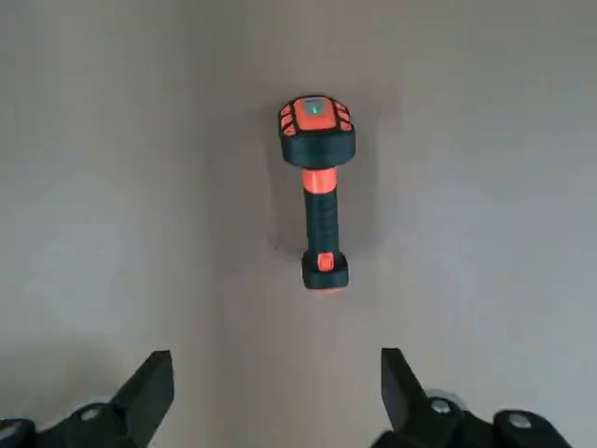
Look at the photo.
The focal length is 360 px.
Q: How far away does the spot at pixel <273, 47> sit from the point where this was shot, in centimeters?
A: Around 36.9 cm.
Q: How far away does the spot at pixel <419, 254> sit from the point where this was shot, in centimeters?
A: Around 42.7 cm.
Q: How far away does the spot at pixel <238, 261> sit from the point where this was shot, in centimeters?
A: Around 42.5 cm.
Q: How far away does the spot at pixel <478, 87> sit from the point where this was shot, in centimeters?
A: Around 38.2 cm.
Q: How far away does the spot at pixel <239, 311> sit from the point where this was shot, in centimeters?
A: Around 44.0 cm.
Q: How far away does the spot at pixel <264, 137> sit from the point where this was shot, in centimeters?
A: Around 39.2 cm.
